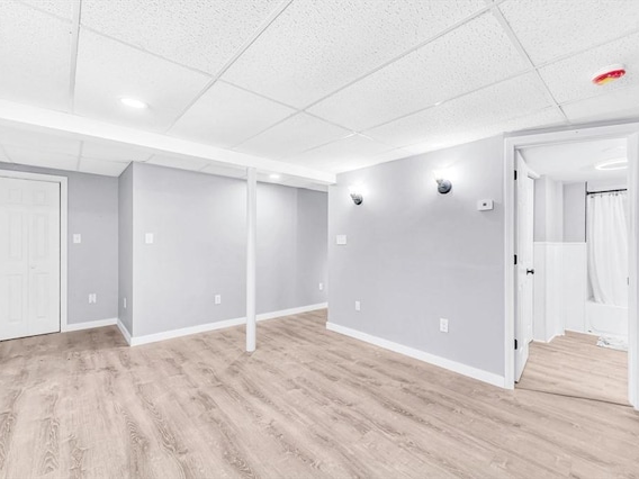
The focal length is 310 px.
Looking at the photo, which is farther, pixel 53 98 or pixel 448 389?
pixel 448 389

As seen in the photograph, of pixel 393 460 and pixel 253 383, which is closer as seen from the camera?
pixel 393 460

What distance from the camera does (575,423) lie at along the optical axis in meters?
2.31

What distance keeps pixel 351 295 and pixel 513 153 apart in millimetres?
2599

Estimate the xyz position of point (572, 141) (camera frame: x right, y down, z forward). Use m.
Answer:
(2.18, -0.85, 2.70)

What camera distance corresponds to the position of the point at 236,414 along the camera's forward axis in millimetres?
2418

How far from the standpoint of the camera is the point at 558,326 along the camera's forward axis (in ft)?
14.9

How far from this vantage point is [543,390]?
282 cm

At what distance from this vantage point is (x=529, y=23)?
1.48 meters

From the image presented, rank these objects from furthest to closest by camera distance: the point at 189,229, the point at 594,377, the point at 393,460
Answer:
the point at 189,229
the point at 594,377
the point at 393,460

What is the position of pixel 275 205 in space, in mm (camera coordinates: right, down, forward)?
(-776, -598, 5485)

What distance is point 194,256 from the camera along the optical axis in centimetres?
454

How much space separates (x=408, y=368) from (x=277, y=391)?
1426 millimetres

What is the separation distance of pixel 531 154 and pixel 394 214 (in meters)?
1.56

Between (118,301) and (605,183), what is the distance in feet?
25.6

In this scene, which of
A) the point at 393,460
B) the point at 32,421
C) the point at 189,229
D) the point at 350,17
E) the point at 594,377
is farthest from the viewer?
the point at 189,229

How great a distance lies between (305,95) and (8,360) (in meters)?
4.27

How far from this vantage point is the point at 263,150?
364 centimetres

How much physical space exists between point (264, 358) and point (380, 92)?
297 cm

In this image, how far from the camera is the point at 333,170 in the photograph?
180 inches

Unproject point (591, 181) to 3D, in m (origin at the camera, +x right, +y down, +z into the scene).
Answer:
(4.24, -0.90, 4.89)

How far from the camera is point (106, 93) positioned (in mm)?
2264

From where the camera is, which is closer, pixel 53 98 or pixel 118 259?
pixel 53 98
